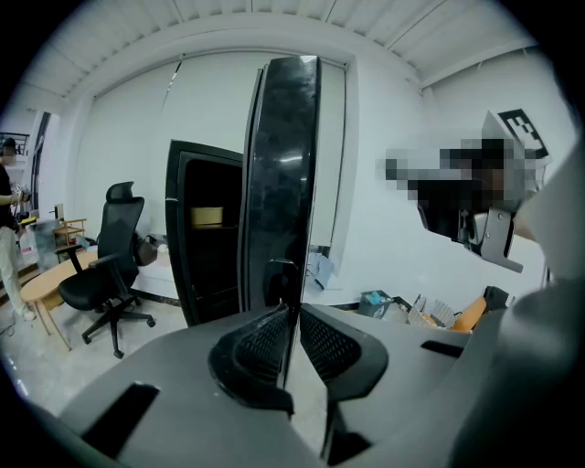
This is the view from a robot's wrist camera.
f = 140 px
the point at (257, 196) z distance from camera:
9 centimeters
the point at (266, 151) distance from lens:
8 centimeters
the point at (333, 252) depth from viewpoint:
126 centimeters
